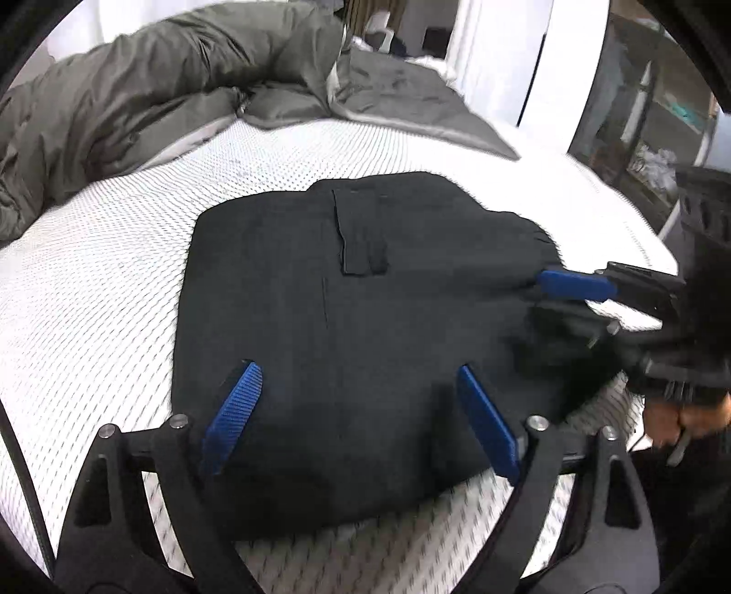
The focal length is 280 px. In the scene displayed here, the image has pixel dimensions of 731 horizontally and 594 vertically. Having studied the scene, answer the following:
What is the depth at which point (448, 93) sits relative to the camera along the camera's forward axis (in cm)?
82.1

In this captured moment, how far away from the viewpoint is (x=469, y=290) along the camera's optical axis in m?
0.160

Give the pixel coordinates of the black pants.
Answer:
[347,320]

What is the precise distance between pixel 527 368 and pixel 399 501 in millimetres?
106

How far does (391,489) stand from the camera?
0.360ft

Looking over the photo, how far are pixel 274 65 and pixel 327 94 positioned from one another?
0.538 ft

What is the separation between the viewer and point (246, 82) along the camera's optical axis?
51.4cm

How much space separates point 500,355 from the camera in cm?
15.0

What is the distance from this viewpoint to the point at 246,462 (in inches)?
4.15

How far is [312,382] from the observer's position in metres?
0.136

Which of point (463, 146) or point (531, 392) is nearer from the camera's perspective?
point (531, 392)

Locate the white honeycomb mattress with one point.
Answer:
(105, 283)

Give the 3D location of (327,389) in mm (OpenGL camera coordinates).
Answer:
(-15, -46, -134)

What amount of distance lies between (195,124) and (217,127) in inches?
2.24

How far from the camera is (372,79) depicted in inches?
27.01

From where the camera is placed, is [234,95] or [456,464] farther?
[234,95]

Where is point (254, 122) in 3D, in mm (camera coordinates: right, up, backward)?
(-241, 403, -534)

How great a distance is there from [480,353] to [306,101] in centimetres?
67.4

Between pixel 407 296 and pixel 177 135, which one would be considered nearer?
pixel 407 296
